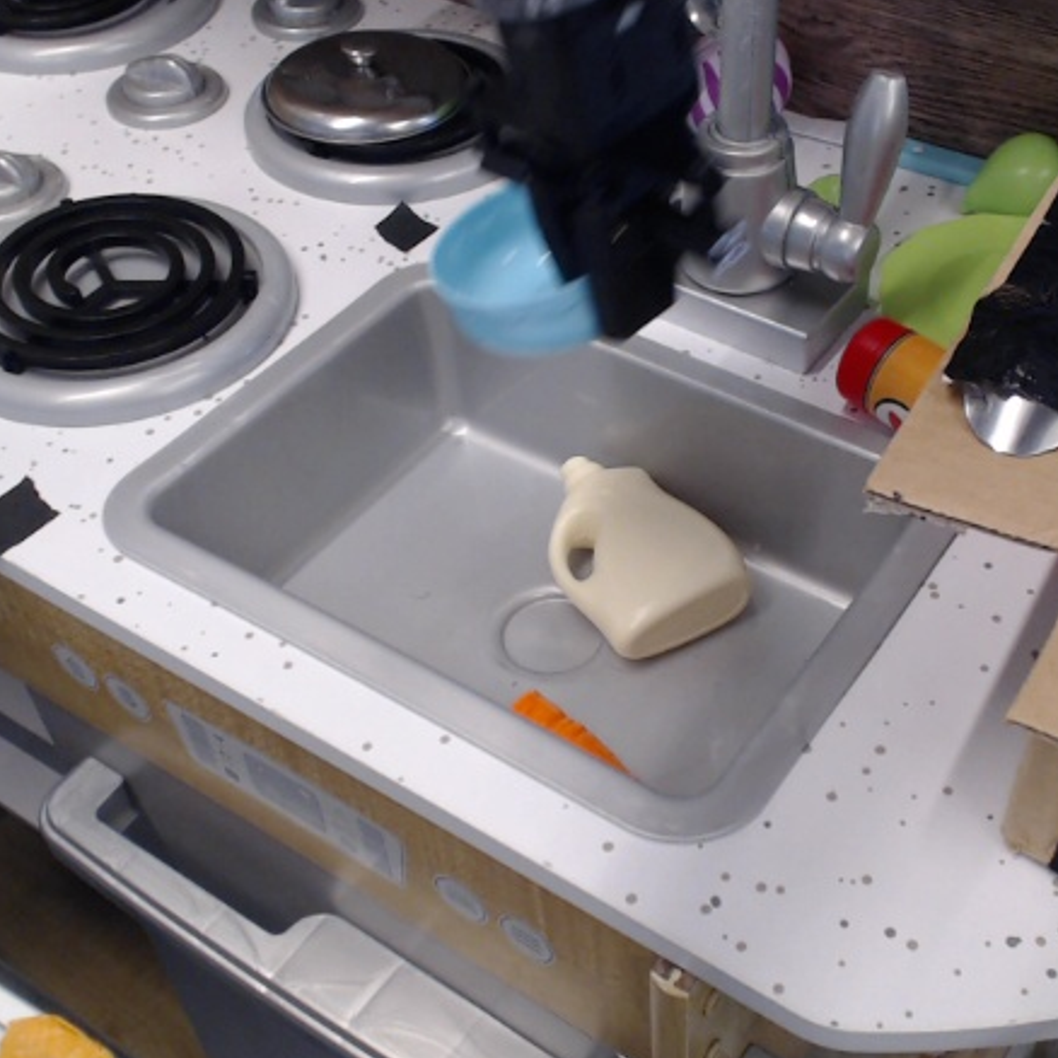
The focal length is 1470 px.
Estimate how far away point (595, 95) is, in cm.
38.6
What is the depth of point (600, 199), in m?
0.405
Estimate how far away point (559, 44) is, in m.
0.371
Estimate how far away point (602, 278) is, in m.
0.421
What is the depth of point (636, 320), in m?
0.442
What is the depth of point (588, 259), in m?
0.420
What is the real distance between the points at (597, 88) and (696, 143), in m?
0.030
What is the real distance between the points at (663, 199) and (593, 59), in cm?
4.5
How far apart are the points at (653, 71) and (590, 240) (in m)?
0.049
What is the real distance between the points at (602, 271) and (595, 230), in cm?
1.5
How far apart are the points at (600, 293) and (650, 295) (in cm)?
2.0
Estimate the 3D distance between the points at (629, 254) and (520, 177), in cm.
4.0
